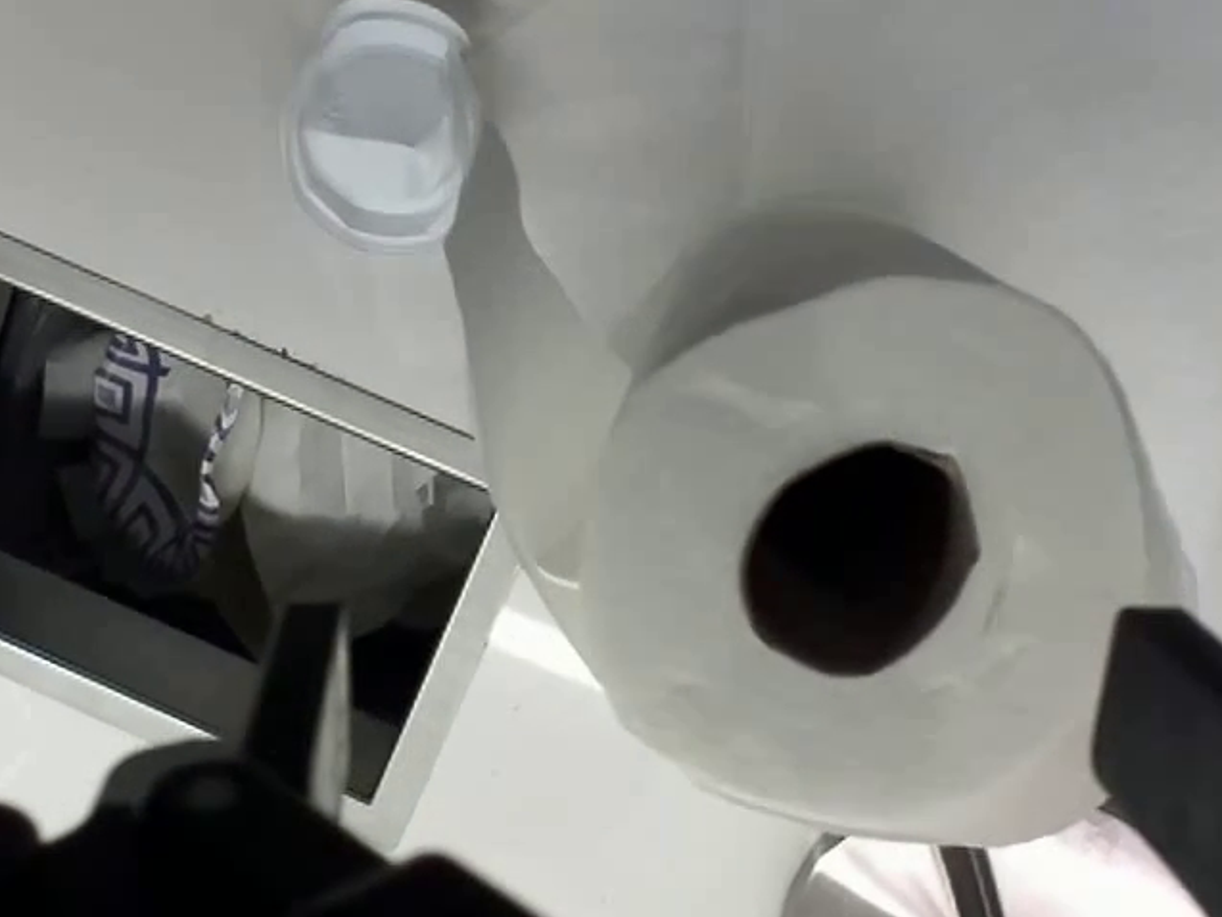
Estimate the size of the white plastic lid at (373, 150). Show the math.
True span ≈ 9.0 cm
Edges: (347, 240), (418, 3)
Apparent span = √((418 - 347)² + (240 - 3)²) = 247 px
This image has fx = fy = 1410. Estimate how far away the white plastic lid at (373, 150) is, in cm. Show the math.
Distance from the camera = focal length · true span / apparent span = 1410 · 9.0 / 247 = 51.4 cm
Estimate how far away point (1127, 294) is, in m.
0.503
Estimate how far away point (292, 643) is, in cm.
14.5
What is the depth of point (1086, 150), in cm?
49.3
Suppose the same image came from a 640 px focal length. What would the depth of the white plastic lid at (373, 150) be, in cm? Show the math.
Distance from the camera = focal length · true span / apparent span = 640 · 9.0 / 247 = 23.3 cm
